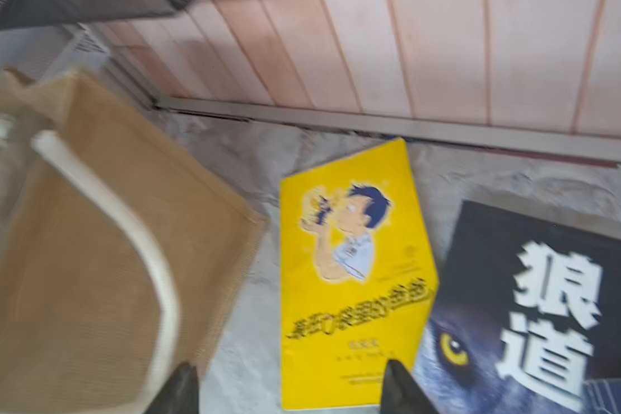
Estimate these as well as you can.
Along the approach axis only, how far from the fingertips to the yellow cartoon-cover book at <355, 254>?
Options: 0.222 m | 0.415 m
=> 0.222 m
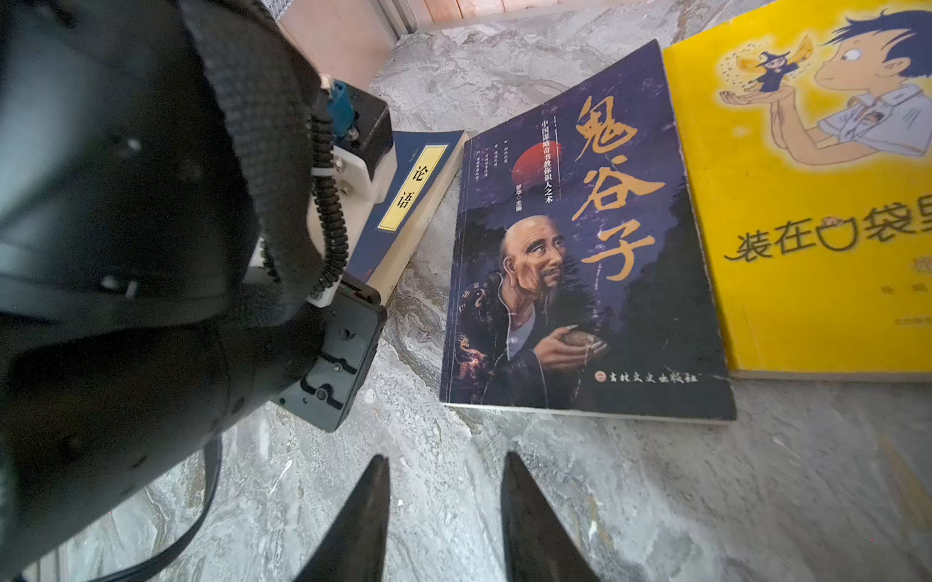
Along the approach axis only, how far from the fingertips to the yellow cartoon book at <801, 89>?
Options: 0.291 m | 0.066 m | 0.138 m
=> 0.138 m
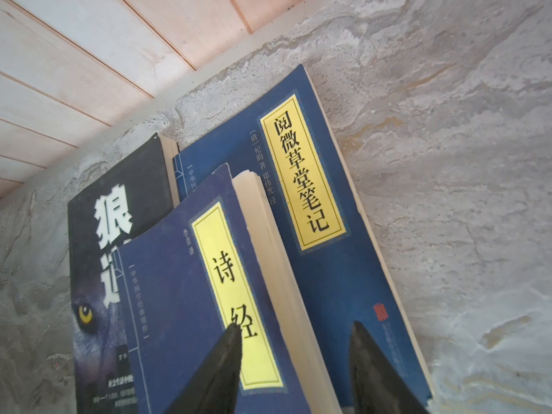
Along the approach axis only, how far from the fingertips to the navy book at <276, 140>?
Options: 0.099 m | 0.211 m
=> 0.099 m
